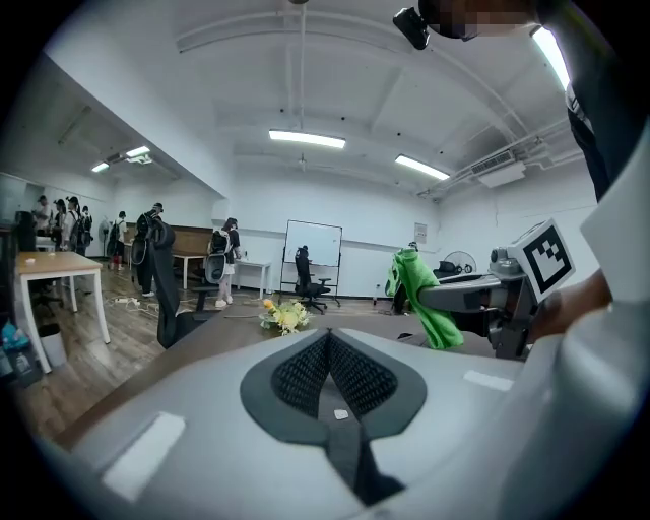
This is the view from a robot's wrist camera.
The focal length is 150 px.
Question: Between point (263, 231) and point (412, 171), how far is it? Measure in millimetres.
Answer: My estimate is 3818 millimetres.

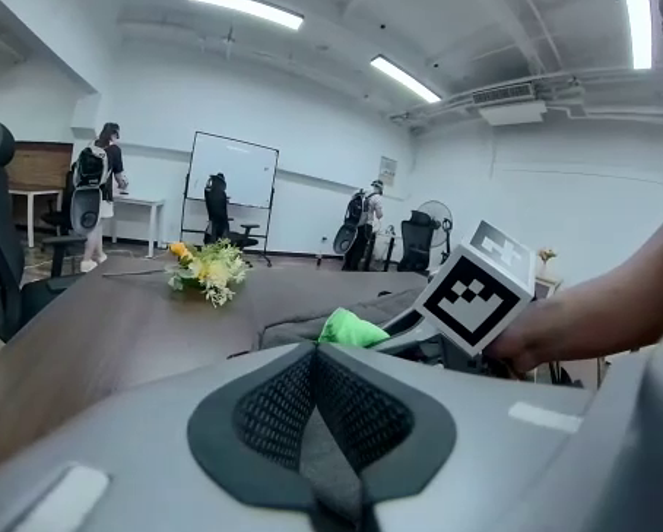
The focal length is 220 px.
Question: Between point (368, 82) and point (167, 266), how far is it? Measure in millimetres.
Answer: My estimate is 4095 millimetres.

